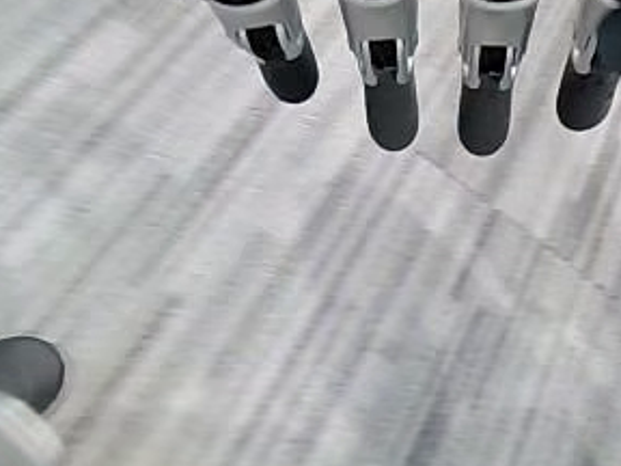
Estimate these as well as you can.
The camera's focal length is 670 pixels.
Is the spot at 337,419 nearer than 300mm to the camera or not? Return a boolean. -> False
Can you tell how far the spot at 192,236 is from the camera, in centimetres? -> 58cm.
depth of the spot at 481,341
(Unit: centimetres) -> 63cm.
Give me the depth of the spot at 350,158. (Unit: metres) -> 0.65m.
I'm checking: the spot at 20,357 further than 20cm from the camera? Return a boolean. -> True
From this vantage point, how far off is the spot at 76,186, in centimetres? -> 57cm.
